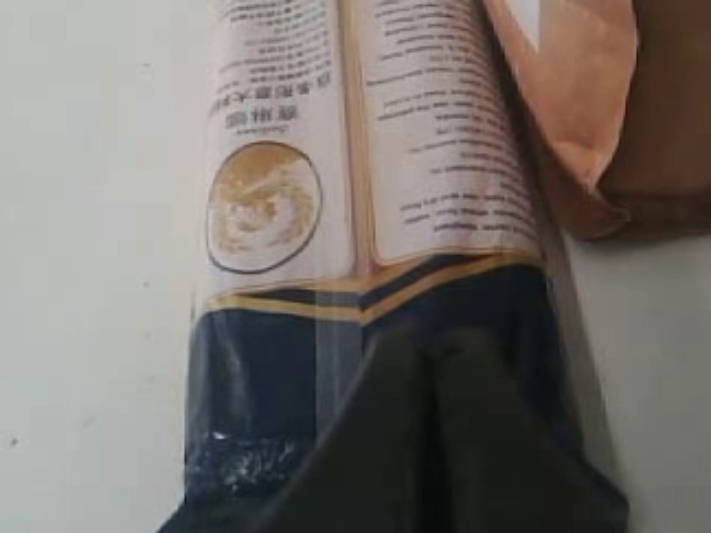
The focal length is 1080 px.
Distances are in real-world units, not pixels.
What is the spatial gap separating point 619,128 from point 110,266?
14.6 centimetres

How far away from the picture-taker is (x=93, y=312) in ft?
0.980

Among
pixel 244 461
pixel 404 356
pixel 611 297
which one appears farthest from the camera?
pixel 611 297

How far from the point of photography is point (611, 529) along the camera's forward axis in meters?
0.081

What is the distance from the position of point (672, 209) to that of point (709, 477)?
0.068 meters

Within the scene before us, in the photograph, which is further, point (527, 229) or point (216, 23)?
point (216, 23)

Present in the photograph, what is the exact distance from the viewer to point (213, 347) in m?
0.252

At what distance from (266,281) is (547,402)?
0.231 ft

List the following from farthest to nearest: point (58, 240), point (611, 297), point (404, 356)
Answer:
1. point (58, 240)
2. point (611, 297)
3. point (404, 356)

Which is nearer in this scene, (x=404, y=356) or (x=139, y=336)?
(x=404, y=356)

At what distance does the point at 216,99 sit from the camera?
308 millimetres

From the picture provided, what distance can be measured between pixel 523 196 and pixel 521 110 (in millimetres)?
39

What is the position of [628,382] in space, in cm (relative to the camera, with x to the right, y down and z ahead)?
(6.4, 2.7, 25.7)

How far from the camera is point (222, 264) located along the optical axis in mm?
265

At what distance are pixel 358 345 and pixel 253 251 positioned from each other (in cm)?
4.0

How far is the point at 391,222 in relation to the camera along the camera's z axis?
0.261m

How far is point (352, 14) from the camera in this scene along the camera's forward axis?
30.9 cm

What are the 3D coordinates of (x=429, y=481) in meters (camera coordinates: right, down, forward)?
(0.006, 0.018, 0.095)

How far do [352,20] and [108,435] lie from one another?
13.0 cm

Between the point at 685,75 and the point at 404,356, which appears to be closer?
the point at 404,356

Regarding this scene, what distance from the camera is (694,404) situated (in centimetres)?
25.1

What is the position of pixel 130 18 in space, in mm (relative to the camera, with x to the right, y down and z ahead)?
(-79, -86, 374)

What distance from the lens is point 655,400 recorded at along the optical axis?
0.830 ft
